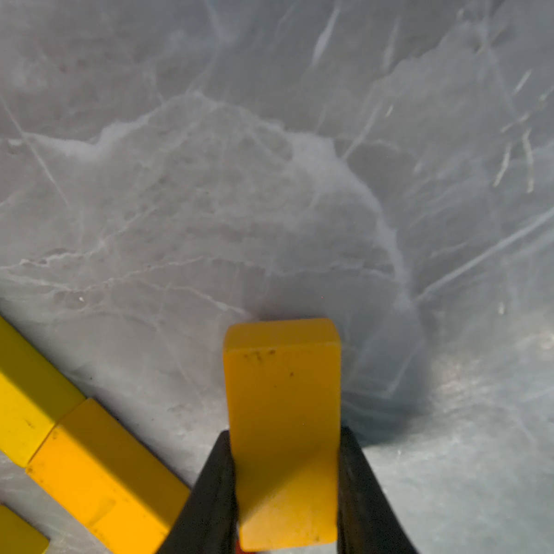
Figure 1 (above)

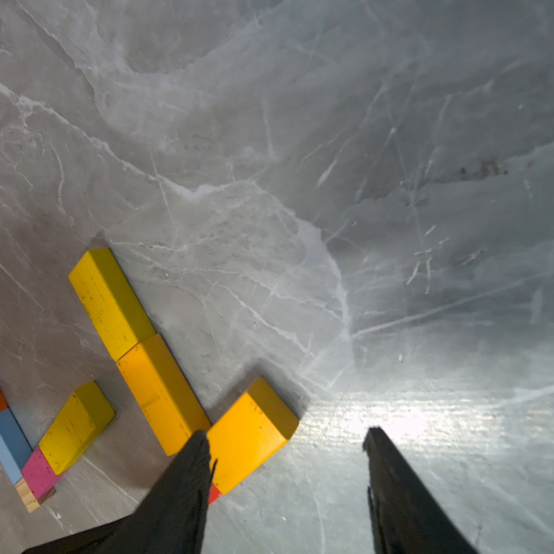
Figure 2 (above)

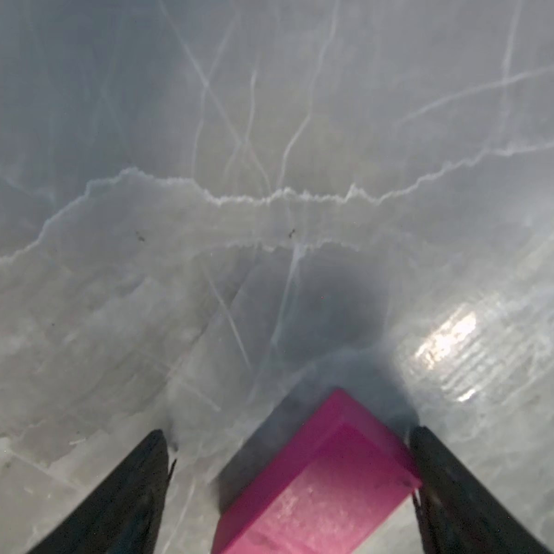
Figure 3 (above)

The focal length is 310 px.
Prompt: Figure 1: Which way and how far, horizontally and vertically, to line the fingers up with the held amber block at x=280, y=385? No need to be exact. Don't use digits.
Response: three millimetres to the left, thirty millimetres up

